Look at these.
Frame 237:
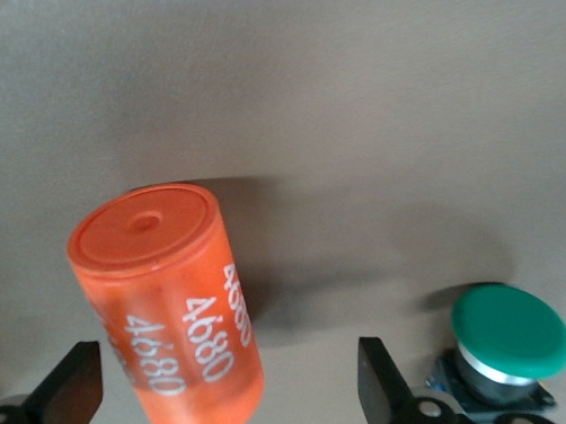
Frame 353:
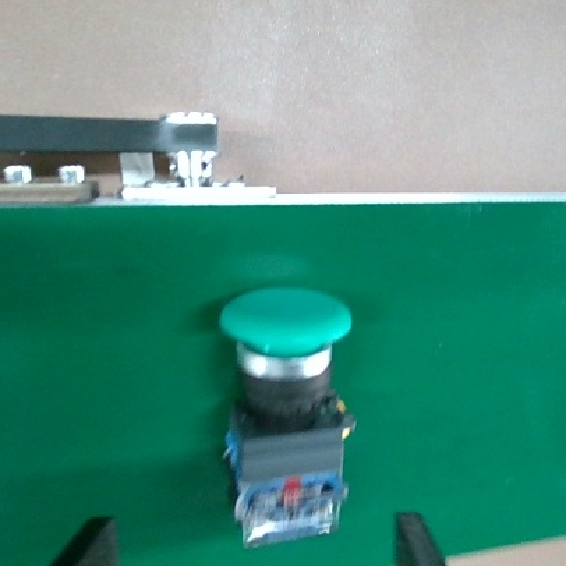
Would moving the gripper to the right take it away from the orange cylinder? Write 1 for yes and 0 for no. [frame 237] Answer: 1
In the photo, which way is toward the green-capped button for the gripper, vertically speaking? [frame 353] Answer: up
